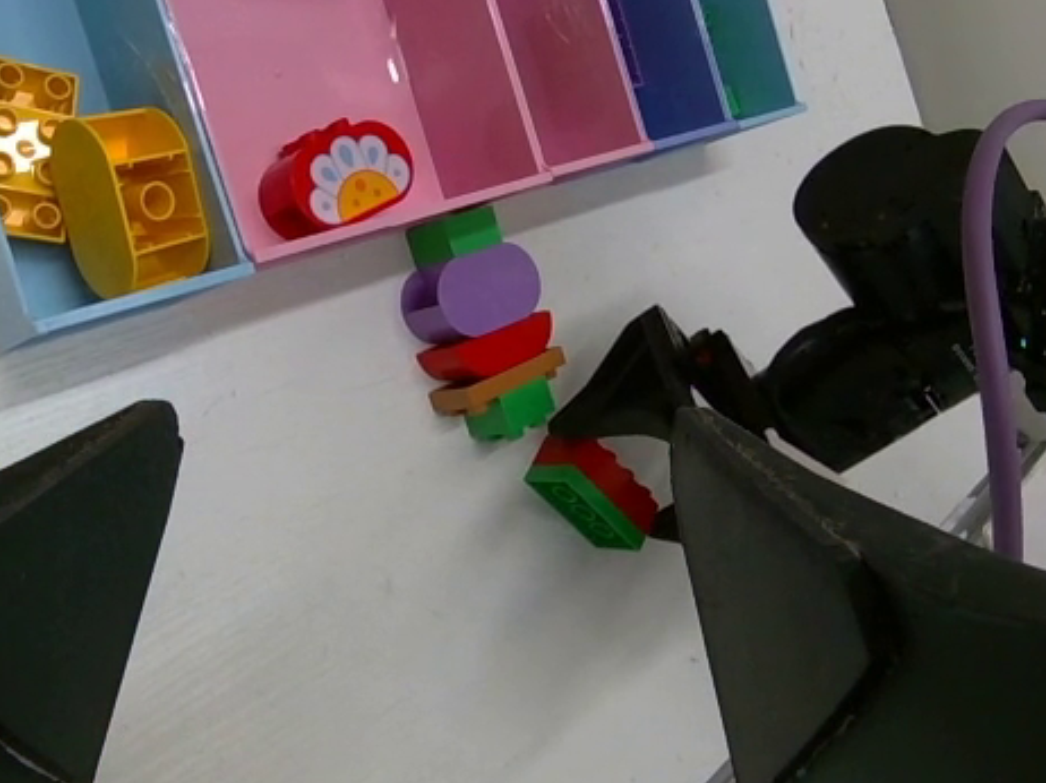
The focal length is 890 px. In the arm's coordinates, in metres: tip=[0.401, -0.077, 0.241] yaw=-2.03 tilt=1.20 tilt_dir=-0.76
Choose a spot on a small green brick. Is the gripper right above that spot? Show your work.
Small green brick: at (465, 231)
Where the gripper would land: (72, 476)
Gap right in the picture ≈ 0.157 m
Gap up in the picture ≈ 0.116 m
Picture right, in the arm's axes = (cos(yaw), sin(yaw)) = (cos(-2.03), sin(-2.03)) = (-0.443, -0.896)
Picture up, in the arm's axes = (-sin(yaw), cos(yaw)) = (0.896, -0.443)
Move = gap right × picture right + gap up × picture up = 0.157 × (-0.443, -0.896) + 0.116 × (0.896, -0.443) = (0.034, -0.192) m
New position = tip + move = (0.401, -0.077) + (0.034, -0.192) = (0.435, -0.269) m
Length of the move = √(0.034² + (-0.192)²) = 0.195 m
Lined up (within 0.02 m)? 0.195 ≥ 0.02, so no
